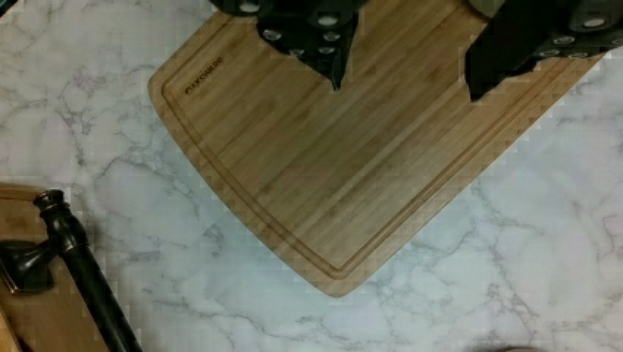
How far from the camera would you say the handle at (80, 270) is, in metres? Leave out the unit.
0.37
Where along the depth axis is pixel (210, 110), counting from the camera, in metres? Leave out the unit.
0.44
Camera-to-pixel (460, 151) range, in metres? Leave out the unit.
0.41
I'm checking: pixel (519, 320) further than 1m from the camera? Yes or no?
no
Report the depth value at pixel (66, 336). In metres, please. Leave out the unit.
0.38
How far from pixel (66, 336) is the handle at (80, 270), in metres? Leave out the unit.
0.06
